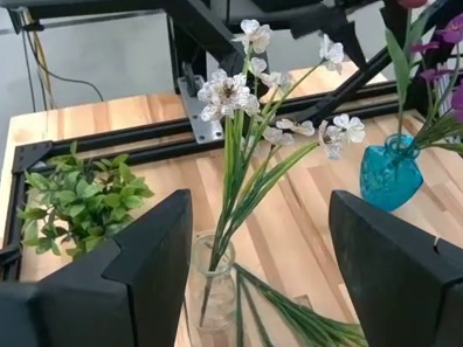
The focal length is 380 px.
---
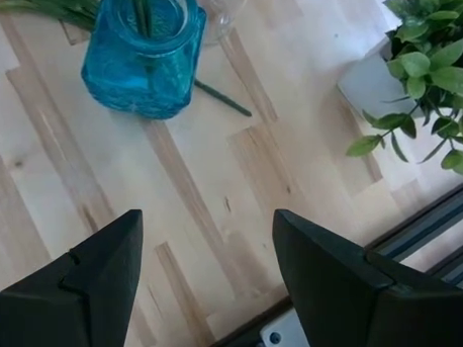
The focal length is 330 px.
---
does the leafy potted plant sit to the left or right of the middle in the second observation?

right

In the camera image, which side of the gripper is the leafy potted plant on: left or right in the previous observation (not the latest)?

left

